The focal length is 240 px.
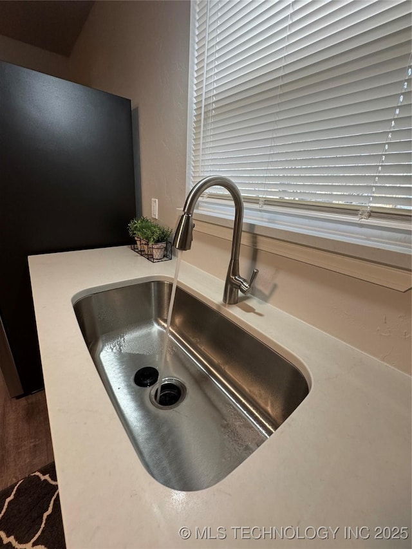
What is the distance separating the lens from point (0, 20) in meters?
1.82

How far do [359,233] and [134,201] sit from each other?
1195mm

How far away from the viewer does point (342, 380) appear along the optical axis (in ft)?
1.63

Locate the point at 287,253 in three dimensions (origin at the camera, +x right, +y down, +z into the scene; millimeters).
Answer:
(232, -59, 679)

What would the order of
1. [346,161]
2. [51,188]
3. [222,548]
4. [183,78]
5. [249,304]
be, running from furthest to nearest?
[51,188]
[183,78]
[249,304]
[346,161]
[222,548]

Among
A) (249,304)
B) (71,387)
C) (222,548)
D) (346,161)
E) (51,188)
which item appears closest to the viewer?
(222,548)

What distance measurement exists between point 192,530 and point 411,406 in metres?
0.44

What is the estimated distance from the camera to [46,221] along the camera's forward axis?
1143 millimetres

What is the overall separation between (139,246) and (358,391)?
105cm

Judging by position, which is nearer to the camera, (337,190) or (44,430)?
(337,190)

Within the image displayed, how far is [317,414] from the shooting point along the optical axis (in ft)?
1.37

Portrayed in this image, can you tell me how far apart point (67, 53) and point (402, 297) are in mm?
3427

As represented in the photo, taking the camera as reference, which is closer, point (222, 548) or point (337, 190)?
point (222, 548)

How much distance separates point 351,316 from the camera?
0.58m

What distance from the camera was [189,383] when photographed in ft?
2.45

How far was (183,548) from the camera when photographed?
25 cm

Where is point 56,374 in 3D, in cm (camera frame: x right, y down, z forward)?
(-28, 19, 45)

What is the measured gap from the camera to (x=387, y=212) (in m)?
0.52

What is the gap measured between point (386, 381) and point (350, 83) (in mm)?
657

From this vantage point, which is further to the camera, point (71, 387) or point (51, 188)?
point (51, 188)

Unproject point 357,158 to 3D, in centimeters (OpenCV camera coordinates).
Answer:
(35, -27, 55)

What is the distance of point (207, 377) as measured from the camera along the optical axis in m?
0.77

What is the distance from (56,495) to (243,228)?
1.29 m
